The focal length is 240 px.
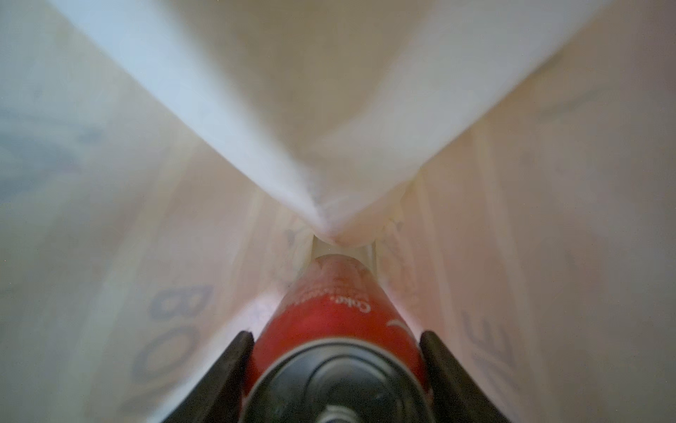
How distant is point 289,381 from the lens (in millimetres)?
62

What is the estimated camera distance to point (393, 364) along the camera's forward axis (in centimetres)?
6.4

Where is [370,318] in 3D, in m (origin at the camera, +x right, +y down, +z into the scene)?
(0.010, 0.031, 0.072)

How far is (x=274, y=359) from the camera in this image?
64 mm

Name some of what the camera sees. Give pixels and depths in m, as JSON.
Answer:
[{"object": "can", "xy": [336, 311], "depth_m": 0.071}]

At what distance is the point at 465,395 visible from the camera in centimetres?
6.3

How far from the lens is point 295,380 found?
0.06 metres

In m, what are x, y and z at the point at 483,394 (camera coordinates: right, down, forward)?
(0.039, 0.046, 0.063)

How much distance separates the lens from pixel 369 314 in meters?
0.07

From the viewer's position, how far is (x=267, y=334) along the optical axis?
0.07 meters

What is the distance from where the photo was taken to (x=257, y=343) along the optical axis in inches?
3.02
